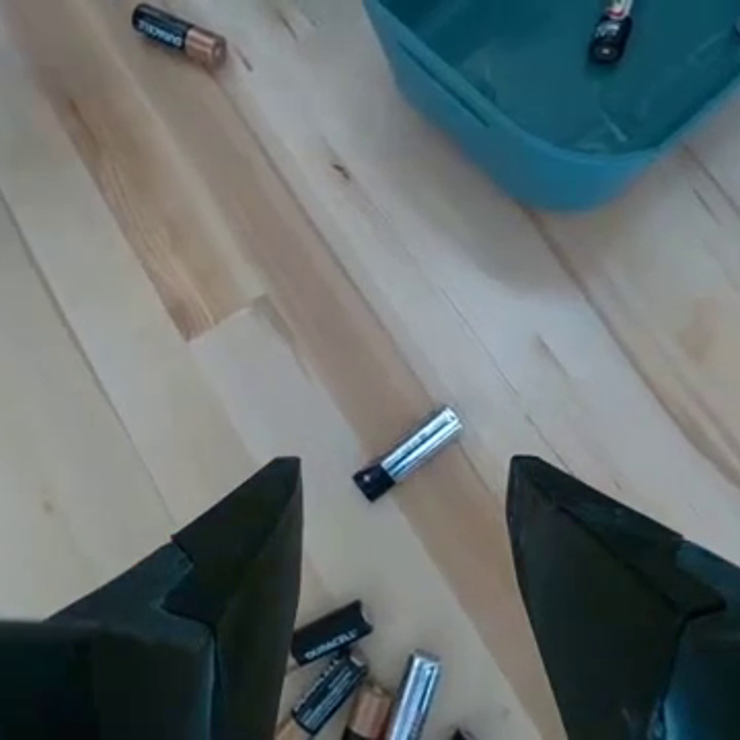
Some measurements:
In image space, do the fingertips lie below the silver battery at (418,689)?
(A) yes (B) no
(B)
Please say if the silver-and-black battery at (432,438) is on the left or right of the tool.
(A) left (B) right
(B)
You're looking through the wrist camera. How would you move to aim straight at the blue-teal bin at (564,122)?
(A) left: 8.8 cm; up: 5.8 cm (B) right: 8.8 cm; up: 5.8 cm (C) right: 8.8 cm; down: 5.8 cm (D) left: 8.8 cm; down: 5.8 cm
(B)
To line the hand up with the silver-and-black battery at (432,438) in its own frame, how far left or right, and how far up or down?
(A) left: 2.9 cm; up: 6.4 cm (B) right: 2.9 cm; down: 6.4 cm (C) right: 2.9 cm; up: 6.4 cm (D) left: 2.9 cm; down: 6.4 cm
(B)
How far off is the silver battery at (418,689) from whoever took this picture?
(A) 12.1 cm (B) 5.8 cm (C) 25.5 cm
(C)
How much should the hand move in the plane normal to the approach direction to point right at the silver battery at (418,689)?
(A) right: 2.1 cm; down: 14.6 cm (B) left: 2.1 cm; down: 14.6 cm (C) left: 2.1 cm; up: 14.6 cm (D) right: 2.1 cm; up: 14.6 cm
(A)
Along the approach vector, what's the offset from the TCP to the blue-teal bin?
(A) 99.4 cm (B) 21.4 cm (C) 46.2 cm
(B)
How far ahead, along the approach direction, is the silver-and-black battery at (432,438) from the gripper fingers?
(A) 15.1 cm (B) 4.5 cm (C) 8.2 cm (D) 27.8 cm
(A)
